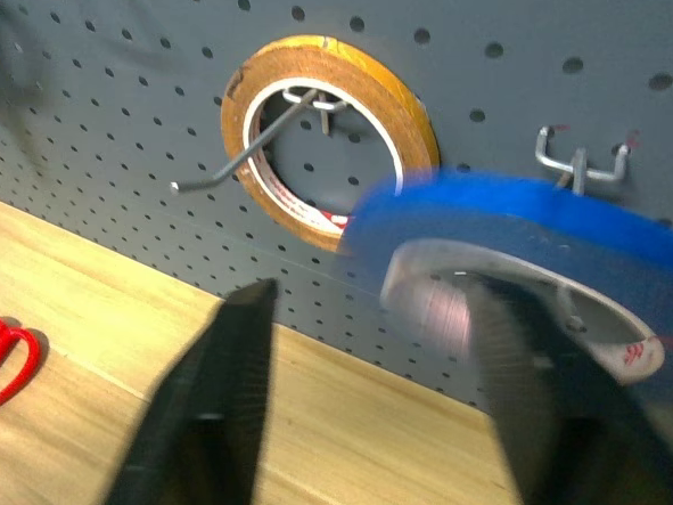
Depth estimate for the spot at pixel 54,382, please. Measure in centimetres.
The depth is 34.8 cm.
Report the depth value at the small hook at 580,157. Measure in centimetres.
I'd say 16.1 cm.
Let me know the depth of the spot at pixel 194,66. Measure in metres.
The spot at pixel 194,66 sits about 0.218 m away.
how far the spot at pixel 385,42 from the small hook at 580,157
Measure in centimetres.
Estimated: 8.2 cm.
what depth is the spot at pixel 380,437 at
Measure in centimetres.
Around 31.7 cm.
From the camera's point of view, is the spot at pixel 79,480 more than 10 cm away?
Yes
